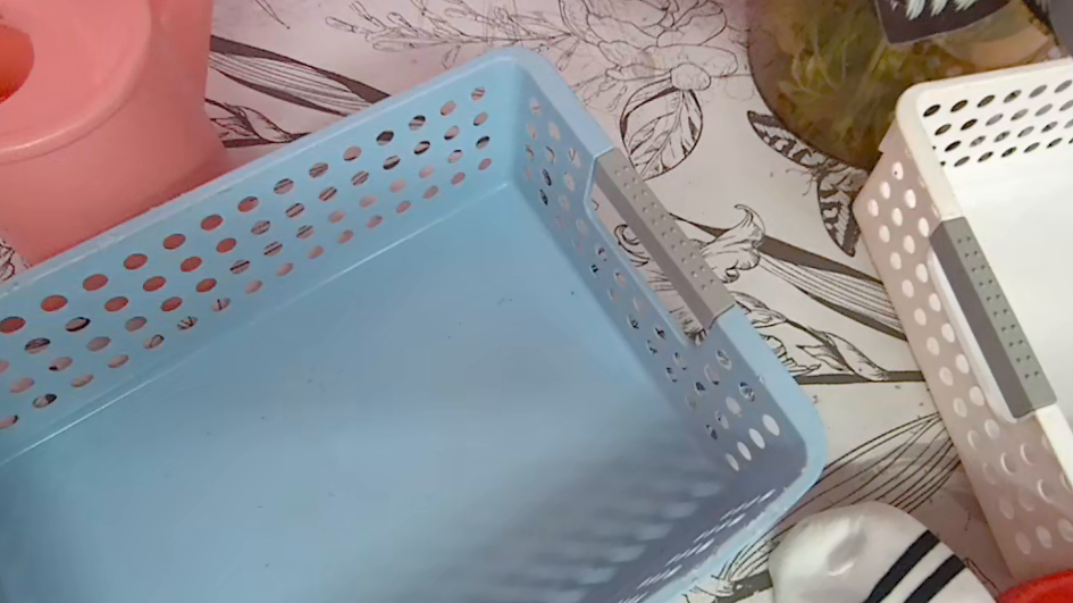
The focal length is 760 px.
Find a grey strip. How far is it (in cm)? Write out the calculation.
Pixel: (961, 268)
Edges: (941, 224), (1034, 408)
Apparent size = sqrt((1034 - 941)^2 + (408 - 224)^2) = 206 px
Physical size ≈ 7.8 cm
Distance from the camera = focal length * physical size / apparent size = 760 * 7.8 / 206 = 28.8 cm
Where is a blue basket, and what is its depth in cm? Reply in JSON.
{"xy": [325, 453], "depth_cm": 33.6}
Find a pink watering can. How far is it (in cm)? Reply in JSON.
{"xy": [30, 60], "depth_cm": 27.2}
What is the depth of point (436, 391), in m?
0.352
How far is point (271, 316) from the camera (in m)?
0.357
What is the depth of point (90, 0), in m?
0.272
